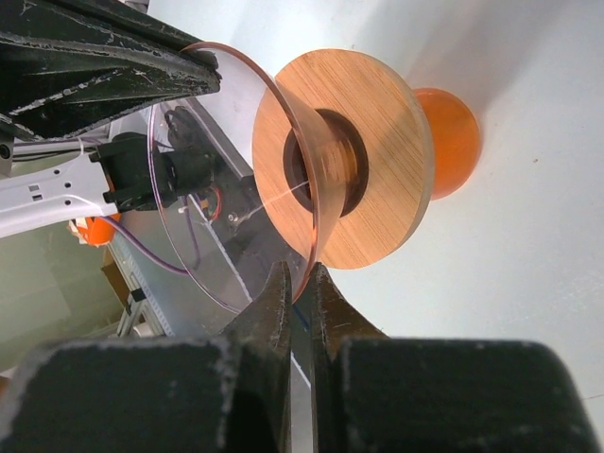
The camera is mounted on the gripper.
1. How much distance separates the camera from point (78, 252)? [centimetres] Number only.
154.6
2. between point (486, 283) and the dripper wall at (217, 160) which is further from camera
point (486, 283)
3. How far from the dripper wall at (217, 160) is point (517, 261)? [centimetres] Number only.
23.2
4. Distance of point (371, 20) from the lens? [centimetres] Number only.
31.1
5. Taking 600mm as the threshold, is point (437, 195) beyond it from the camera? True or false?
False.
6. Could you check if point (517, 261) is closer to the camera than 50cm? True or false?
True.
